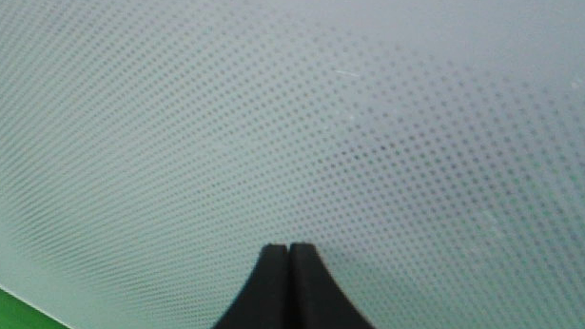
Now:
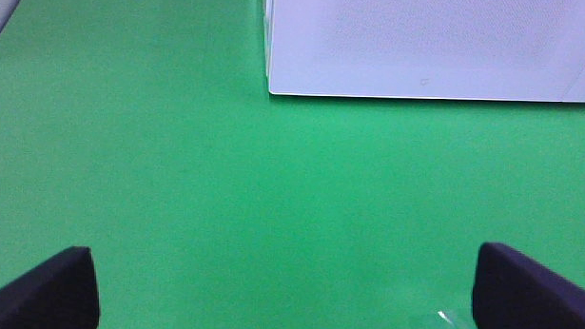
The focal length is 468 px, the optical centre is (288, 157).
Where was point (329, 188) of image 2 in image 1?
out of view
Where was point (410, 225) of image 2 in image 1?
out of view
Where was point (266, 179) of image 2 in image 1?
out of view
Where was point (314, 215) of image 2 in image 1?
out of view
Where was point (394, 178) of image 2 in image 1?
out of view
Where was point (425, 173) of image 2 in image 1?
out of view
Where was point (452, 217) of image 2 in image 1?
out of view
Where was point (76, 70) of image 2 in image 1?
out of view
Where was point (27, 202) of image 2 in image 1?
out of view
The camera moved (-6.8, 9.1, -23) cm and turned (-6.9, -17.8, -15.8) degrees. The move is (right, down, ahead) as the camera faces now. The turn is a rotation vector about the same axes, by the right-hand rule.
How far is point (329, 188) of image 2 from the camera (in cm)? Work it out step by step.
Match in image 1: out of view, so can't triangulate
Estimated depth ≈ 42.9 cm
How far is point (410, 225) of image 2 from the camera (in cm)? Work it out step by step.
Match in image 1: out of view, so can't triangulate
Estimated depth ≈ 40.7 cm
